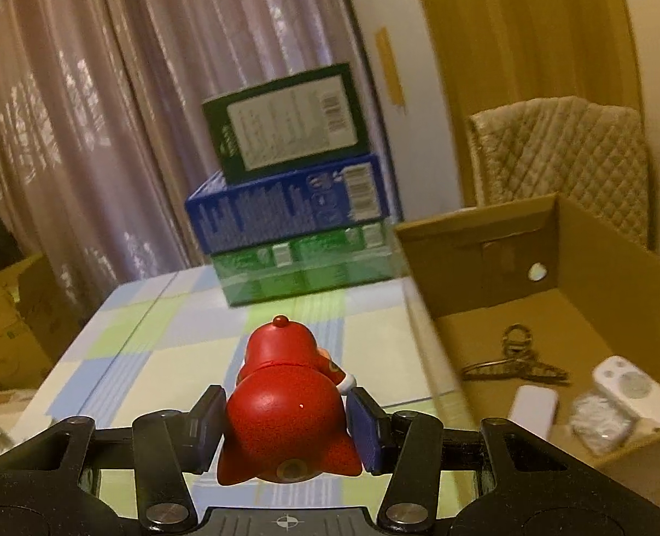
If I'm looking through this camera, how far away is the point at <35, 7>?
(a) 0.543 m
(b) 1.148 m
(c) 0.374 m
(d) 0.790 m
(b)
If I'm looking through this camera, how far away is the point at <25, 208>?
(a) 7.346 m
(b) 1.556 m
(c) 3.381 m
(b)
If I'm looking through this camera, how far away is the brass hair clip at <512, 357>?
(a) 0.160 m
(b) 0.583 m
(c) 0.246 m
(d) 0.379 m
(d)
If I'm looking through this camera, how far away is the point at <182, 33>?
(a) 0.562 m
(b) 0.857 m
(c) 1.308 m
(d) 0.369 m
(c)
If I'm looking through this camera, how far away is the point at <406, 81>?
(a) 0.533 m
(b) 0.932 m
(b)
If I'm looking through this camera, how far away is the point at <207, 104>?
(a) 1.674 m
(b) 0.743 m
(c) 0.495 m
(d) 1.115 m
(c)
